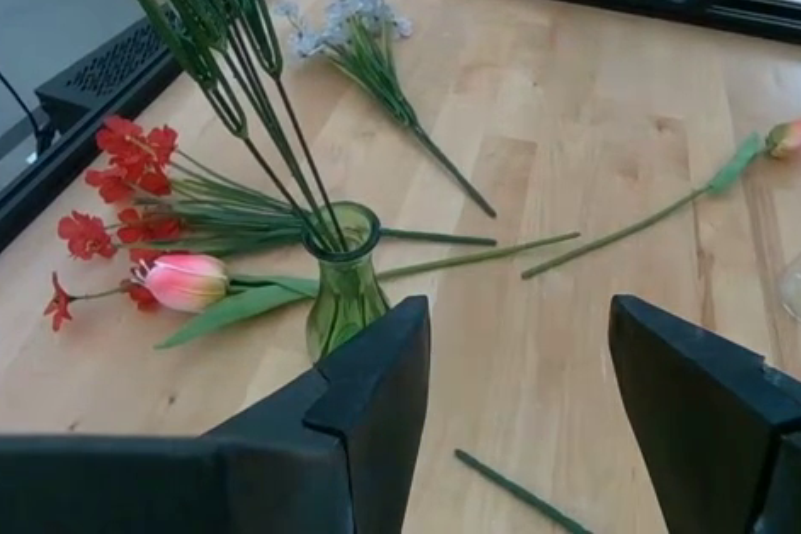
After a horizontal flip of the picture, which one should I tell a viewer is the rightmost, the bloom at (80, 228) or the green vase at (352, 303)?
The bloom
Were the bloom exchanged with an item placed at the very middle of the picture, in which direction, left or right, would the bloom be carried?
Right
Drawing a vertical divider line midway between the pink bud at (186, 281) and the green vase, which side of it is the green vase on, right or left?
Right
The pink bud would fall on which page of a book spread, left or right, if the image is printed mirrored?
Right
